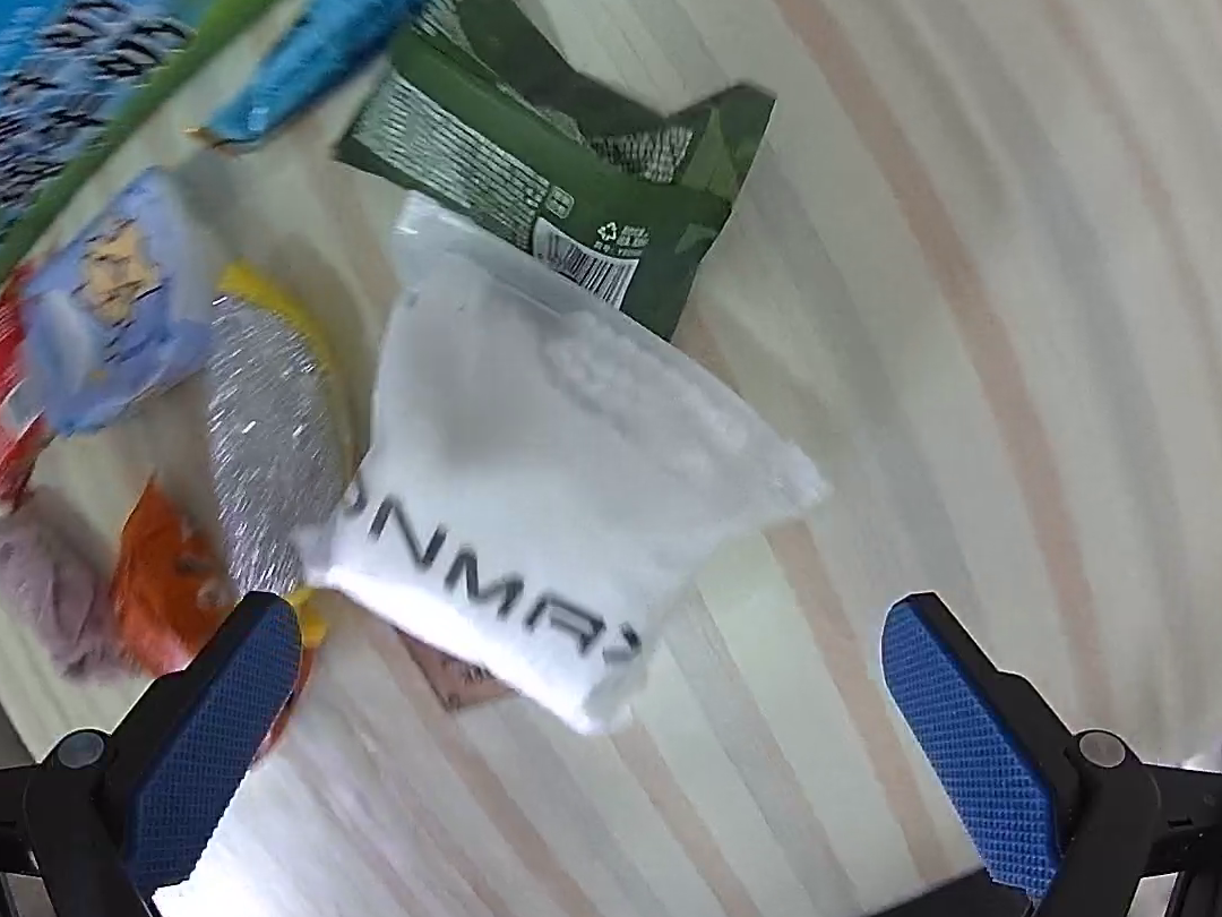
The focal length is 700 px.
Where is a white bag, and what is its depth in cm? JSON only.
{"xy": [562, 466], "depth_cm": 18.4}
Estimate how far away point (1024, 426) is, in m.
0.202
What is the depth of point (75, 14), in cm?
14.9
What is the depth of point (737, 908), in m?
0.241
